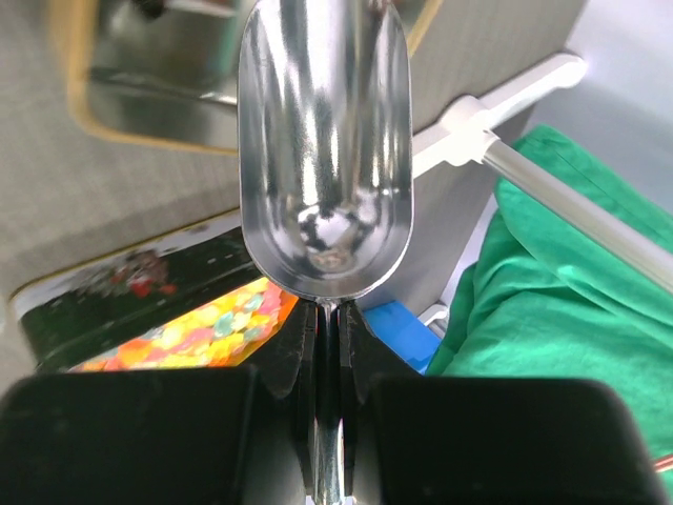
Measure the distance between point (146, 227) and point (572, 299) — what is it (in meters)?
0.364

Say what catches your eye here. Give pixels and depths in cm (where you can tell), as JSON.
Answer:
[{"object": "box", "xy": [74, 63]}, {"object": "shiny metal scoop", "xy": [324, 158], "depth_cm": 14.1}]

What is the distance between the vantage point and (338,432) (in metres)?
0.109

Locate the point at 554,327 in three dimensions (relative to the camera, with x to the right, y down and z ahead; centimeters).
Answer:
(19.7, 6.9, 37.2)

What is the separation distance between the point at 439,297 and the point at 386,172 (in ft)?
2.321

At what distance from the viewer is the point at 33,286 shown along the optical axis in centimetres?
19.9

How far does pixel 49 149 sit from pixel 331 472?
0.164 meters

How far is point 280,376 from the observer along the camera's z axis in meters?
0.074

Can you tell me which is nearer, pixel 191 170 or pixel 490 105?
pixel 191 170

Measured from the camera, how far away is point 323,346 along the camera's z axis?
11.6cm

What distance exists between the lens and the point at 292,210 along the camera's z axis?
142 mm

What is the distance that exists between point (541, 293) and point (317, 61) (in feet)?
1.127

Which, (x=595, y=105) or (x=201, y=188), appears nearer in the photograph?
(x=201, y=188)

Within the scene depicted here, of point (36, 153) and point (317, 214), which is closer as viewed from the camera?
point (317, 214)

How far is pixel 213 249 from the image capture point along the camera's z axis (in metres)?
0.237

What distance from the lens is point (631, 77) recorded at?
41.1 centimetres

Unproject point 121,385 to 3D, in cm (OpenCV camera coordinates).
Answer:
(-1.8, 1.1, 3.3)

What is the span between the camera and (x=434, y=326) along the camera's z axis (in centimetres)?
85.5
